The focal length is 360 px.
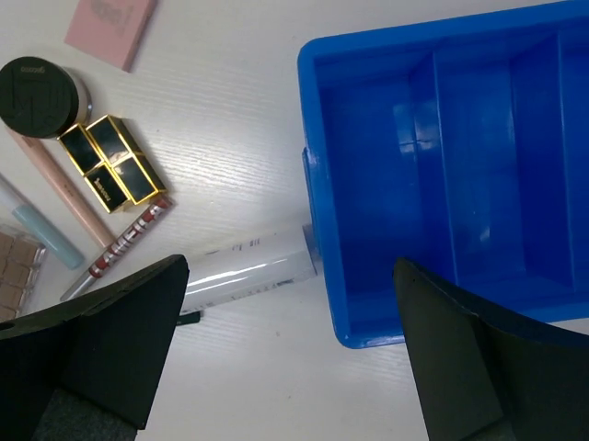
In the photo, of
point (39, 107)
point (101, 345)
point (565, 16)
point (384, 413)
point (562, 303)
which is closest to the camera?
point (101, 345)

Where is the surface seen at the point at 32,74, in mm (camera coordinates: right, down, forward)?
(-210, -111, 277)

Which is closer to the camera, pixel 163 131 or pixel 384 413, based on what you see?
pixel 163 131

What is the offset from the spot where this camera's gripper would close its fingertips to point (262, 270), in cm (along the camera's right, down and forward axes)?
(-2.5, 2.1, 12.6)

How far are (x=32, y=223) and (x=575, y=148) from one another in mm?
468

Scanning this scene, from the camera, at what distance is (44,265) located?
12.65 inches

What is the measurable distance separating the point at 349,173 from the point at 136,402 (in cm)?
23.7

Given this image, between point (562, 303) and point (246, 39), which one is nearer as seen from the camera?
point (562, 303)

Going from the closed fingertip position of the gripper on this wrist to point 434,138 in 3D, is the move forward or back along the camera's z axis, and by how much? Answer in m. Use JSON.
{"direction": "forward", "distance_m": 0.115}

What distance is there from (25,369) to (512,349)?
8.9 centimetres

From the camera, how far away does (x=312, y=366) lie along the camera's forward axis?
328mm

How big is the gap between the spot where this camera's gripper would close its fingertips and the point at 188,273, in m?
0.04

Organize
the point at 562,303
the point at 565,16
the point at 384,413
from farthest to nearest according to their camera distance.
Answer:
1. the point at 384,413
2. the point at 562,303
3. the point at 565,16

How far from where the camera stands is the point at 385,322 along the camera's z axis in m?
0.25

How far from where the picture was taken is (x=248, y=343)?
12.88 inches

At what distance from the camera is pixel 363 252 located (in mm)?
312

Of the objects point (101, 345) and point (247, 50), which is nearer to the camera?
point (101, 345)

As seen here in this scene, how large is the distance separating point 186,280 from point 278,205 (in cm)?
16.5

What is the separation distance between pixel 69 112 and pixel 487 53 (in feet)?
1.06

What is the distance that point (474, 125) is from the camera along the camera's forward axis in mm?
300

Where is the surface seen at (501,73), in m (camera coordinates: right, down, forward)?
(0.163, -0.119, 0.294)

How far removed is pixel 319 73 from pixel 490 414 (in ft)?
0.74

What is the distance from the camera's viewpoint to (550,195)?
271 millimetres

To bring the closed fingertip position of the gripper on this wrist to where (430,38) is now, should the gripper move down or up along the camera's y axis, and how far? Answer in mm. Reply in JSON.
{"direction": "up", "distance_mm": 130}

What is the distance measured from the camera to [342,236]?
0.31m

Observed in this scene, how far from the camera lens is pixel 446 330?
9.5 centimetres

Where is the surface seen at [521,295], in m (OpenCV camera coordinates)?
(0.167, 0.059, 0.273)
